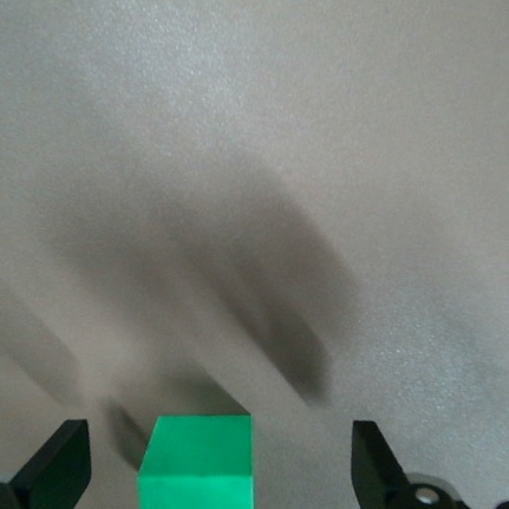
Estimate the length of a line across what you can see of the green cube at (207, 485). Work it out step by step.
True size ≈ 3.3 cm
Edge pixels: (138, 485), (253, 485)
Apparent size = 253 − 138 = 115 px
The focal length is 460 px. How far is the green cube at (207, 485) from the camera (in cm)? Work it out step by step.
Distance from the camera = focal length × true size ÷ apparent size = 460 × 3.3 ÷ 115 = 13.2 cm
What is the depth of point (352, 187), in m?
0.141
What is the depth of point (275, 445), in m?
0.161
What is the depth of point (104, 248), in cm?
14.4
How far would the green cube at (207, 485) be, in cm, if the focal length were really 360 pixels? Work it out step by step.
Distance from the camera = focal length × true size ÷ apparent size = 360 × 3.3 ÷ 115 = 10.3 cm
